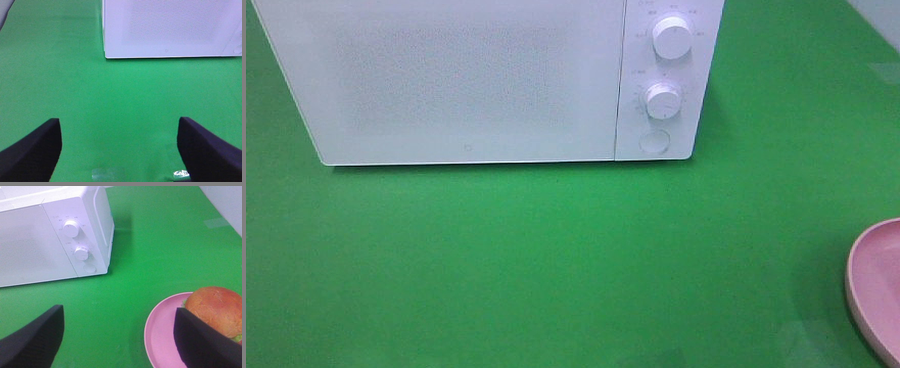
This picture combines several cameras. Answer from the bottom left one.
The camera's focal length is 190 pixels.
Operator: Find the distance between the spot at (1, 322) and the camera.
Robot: 53.4cm
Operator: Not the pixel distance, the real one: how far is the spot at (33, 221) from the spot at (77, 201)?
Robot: 12.3cm
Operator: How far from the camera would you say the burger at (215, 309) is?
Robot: 30.5cm
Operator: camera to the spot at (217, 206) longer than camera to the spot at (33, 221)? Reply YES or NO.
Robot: YES
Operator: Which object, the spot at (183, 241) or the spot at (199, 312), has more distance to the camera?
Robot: the spot at (183, 241)
